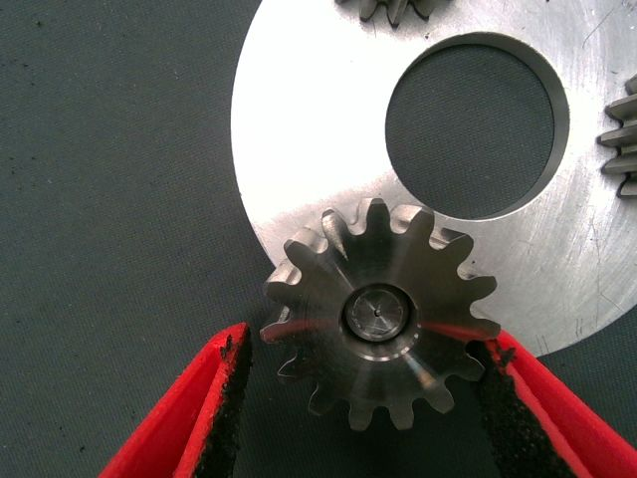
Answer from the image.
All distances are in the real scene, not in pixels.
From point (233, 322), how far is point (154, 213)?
0.041 m
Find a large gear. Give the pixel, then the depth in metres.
(381, 312), 0.082 m
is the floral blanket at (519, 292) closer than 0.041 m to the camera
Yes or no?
floral blanket not found
